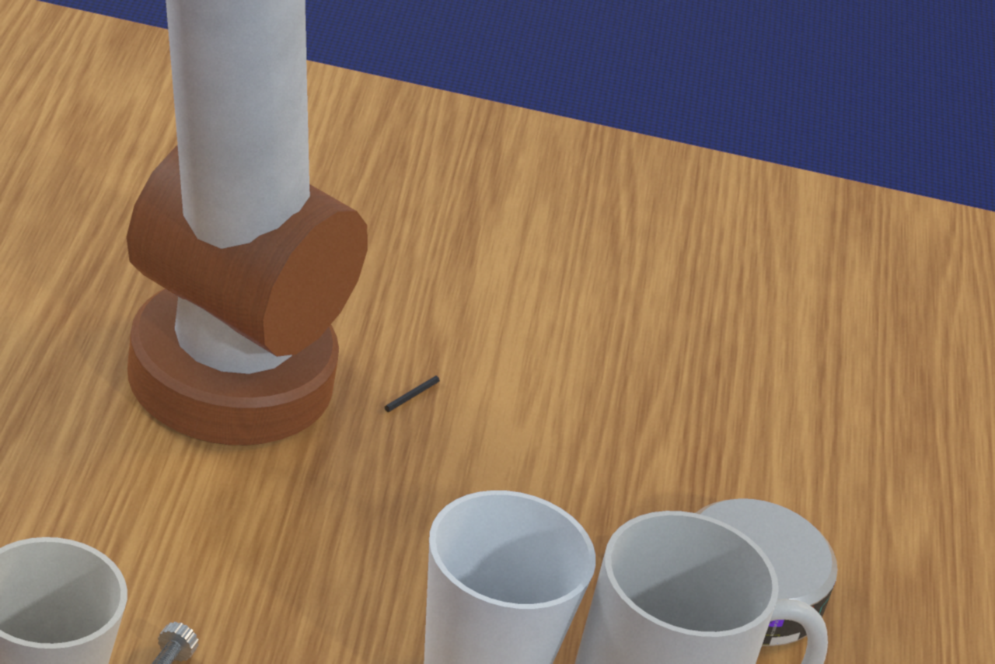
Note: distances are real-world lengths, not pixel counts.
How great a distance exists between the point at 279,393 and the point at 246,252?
0.094 metres

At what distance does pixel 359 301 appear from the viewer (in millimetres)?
1423

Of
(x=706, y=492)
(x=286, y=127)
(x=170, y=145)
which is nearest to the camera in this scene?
(x=286, y=127)

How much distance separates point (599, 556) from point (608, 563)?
0.172m

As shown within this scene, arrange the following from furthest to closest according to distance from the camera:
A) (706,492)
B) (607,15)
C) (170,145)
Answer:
(607,15), (170,145), (706,492)

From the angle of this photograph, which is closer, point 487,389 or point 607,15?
point 487,389

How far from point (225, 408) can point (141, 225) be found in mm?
109

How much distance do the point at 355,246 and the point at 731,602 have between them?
29.1 centimetres

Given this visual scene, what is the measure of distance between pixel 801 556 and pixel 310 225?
315mm

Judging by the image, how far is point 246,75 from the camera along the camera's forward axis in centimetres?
114.8

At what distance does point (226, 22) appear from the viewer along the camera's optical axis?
3.681 feet

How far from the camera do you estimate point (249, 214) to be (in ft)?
4.000

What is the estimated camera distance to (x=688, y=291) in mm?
1488

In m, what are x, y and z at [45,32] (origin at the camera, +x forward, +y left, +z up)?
(1.597, 0.307, 0.204)

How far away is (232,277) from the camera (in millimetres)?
1239

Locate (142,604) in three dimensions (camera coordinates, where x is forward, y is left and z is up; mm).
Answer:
(1196, 181, -139)

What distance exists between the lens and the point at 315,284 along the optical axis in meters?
1.264

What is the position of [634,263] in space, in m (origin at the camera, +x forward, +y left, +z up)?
(1.502, -0.088, 0.044)

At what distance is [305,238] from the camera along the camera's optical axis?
123.0cm

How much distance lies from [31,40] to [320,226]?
43.7 centimetres

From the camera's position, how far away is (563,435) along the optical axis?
1357 mm

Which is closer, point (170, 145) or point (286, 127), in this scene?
point (286, 127)
